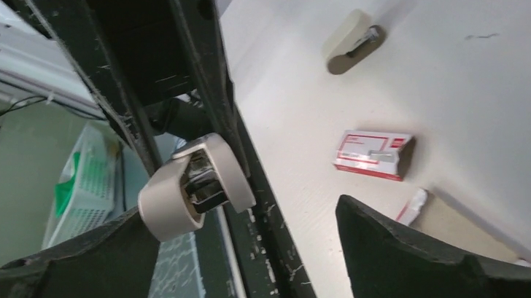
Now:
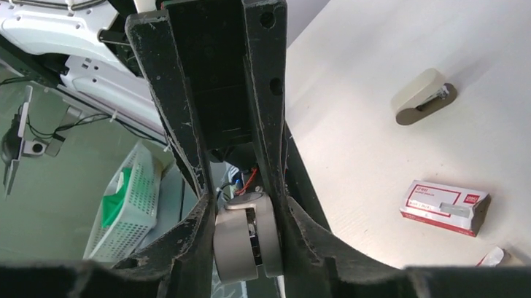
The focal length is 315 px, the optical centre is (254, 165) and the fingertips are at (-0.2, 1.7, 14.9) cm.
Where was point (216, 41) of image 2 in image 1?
out of view
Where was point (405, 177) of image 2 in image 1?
[339, 128]
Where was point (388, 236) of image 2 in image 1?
[324, 191]
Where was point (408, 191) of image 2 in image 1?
[340, 142]
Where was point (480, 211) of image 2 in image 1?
[407, 155]
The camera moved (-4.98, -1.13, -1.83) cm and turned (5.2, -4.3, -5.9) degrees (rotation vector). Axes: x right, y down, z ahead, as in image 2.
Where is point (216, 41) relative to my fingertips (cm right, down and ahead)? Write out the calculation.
Same point in image 1: out of view, so can't triangulate
Estimated depth ≈ 16.7 cm
Right of the camera = (x - centre x) · depth / focal length = (216 - 254) · 16.7 / 315 = -2.0 cm
Down from the camera = (y - centre y) · depth / focal length = (41 - 165) · 16.7 / 315 = -6.6 cm
From the fingertips = (right, down, depth) - fingertips = (-2.0, -6.6, 16.7) - (-0.2, 1.7, 14.9) = (-1.8, -8.3, 1.8) cm
Between the fingers? no
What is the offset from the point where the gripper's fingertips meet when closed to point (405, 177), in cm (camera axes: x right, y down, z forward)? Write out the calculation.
Same point in image 1: (339, 128)
Lens distortion: small
Corrected for the turn = (339, 128) rotated by (-5.2, 4.3, 5.9) degrees = (366, 166)
Shift in x = 366 - 405 = -39 px
Pixels from centre = 366 - 254 = 112 px
Depth = (focal length · move right - pixels from centre · move ahead) / shift = (315 · (-4.98) - 112 · (-1.83)) / (-39) = (-1568.7 - (-204.96)) / (-39) = -1363.74 / (-39) = 35.0 cm
Right of the camera ≈ 16.9 cm
Down from the camera ≈ 1.3 cm
From the fingertips = (right, down, depth) - fingertips = (16.9, 1.3, 35.0) - (-0.2, 1.7, 14.9) = (17.1, -0.4, 20.1) cm
Between the fingers? no
